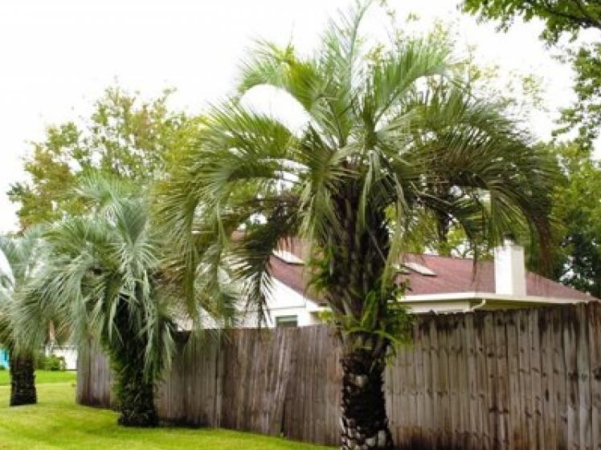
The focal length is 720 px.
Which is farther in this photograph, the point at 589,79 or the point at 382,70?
the point at 589,79

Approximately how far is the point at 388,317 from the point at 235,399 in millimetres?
4982

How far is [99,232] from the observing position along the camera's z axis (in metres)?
12.1

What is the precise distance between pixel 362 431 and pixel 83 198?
29.9 feet

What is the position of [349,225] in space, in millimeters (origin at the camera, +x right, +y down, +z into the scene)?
(524, 2, 7560)

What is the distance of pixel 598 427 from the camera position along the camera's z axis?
643 cm

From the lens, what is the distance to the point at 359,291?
24.9ft

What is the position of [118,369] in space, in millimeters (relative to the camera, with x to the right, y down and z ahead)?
(-3197, 2545, 12539)

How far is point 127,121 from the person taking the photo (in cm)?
3021

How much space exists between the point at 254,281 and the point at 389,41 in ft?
10.9

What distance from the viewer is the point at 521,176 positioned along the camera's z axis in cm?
718

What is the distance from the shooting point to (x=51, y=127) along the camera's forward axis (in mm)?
30300

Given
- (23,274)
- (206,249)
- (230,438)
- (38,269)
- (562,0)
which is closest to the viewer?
(562,0)

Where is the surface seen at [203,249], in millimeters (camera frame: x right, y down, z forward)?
(-1067, 277, 7913)

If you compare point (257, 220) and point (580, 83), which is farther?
point (580, 83)

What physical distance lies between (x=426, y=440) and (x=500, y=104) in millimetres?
3883

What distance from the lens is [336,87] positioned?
23.1ft

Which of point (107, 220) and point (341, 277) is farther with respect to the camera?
point (107, 220)

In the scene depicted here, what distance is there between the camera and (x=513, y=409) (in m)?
7.21

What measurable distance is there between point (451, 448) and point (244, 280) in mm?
3176

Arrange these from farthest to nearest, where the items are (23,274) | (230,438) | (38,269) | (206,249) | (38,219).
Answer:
1. (38,219)
2. (23,274)
3. (38,269)
4. (230,438)
5. (206,249)

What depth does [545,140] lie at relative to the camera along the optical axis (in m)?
7.88

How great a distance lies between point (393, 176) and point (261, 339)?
531 centimetres
